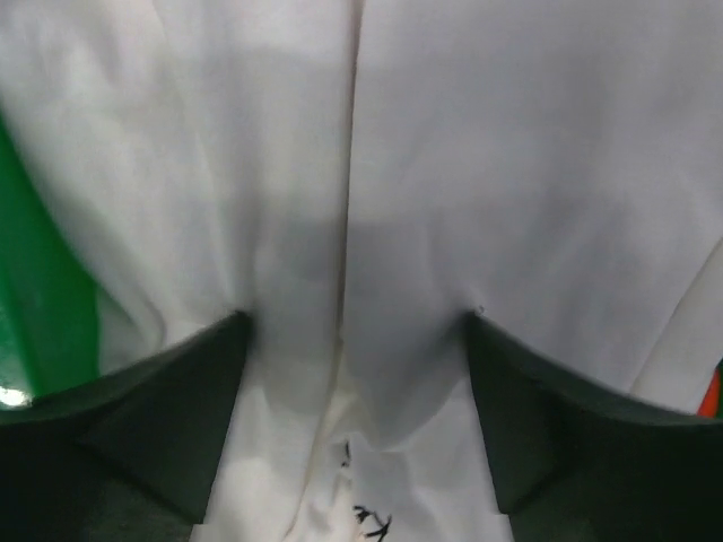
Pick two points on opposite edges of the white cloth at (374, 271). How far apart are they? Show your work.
Actual size ≈ 18.2 cm
Edge pixels: (93, 271), (698, 271)
Apparent size = 698 - 93 = 605 px
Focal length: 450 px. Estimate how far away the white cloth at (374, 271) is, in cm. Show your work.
Distance from the camera = focal length × actual size / apparent size = 450 × 18.2 / 605 = 13.5 cm
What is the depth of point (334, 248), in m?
0.12
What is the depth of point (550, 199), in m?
0.13
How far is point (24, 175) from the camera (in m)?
0.11
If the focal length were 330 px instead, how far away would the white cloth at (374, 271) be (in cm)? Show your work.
Distance from the camera = focal length × actual size / apparent size = 330 × 18.2 / 605 = 9.9 cm
